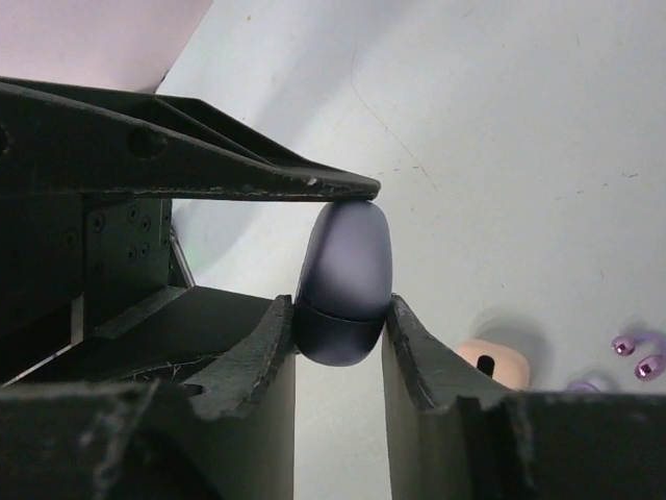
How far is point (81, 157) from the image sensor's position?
9.9cm

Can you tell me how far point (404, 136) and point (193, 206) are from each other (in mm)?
302

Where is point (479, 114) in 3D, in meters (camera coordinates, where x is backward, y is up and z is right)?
(-0.344, 0.105, 0.114)

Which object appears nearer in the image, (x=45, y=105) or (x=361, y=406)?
(x=45, y=105)

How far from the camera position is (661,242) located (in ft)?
0.878

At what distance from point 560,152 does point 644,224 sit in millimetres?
72

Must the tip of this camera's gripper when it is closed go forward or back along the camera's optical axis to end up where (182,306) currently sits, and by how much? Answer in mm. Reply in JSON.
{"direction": "forward", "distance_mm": 20}

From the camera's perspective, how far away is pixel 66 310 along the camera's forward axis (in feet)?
0.457

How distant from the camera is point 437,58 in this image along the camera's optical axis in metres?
0.368

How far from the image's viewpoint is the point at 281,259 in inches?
18.36

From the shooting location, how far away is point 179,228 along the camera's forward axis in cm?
58.3

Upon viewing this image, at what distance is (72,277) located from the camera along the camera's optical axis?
0.133m

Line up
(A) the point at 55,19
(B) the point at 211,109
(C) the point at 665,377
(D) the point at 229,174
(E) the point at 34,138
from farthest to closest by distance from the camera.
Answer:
(A) the point at 55,19
(C) the point at 665,377
(B) the point at 211,109
(D) the point at 229,174
(E) the point at 34,138

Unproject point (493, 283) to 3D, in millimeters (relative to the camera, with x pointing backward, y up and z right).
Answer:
(-330, -25, 120)

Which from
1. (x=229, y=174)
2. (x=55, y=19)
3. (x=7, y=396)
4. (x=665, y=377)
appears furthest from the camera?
(x=55, y=19)

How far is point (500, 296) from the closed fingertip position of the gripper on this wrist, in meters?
0.214

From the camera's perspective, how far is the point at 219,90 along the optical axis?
21.48 inches

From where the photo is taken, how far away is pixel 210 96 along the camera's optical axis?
556 mm

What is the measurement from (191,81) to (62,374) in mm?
533

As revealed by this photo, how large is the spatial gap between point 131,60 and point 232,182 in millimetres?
650

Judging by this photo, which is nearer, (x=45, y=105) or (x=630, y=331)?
(x=45, y=105)

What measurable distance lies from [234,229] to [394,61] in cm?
25.0

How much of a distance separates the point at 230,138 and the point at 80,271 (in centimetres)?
6.7

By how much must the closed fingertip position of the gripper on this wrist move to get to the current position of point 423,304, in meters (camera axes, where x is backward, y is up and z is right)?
(-0.216, -0.027, 0.070)

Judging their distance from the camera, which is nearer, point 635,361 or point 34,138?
point 34,138

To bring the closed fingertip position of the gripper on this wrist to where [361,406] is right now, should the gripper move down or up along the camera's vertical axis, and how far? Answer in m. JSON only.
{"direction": "down", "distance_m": 0.122}

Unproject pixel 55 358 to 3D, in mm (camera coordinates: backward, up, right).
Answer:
(-133, -32, -82)
